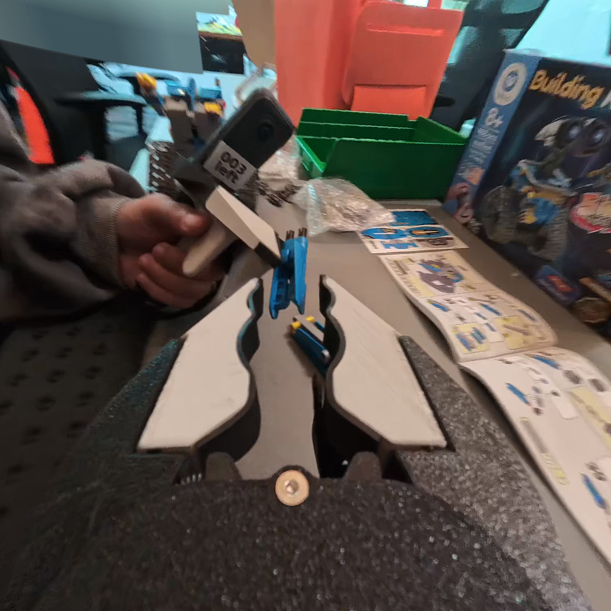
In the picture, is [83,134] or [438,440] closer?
[438,440]

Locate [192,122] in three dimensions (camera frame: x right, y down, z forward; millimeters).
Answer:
(-137, -220, 335)

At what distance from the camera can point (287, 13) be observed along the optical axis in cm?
67.7

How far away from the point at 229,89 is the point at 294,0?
0.62m

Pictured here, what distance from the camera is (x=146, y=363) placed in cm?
23.7

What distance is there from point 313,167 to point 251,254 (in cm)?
37.9

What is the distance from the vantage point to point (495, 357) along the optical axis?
0.29 metres

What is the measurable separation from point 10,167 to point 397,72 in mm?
678

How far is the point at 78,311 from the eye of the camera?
0.793ft

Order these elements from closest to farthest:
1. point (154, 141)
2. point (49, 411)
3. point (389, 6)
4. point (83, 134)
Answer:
point (49, 411) → point (154, 141) → point (389, 6) → point (83, 134)

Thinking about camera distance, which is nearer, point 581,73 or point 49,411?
point 49,411

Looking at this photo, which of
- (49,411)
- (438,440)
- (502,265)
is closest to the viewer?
(438,440)

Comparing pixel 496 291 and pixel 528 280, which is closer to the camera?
pixel 496 291

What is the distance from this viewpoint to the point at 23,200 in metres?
0.22

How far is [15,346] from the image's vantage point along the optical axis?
0.21 m

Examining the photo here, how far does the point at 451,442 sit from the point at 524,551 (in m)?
0.02

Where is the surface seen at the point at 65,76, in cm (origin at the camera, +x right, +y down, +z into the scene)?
(-82.5, -78.3, 94.0)

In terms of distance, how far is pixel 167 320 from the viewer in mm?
272

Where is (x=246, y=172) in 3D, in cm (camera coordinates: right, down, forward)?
(-5.6, -12.3, 26.0)

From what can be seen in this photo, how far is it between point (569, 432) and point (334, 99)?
2.262 feet

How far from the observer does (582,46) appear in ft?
10.52

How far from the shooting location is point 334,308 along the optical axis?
0.354ft

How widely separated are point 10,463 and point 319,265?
323 millimetres
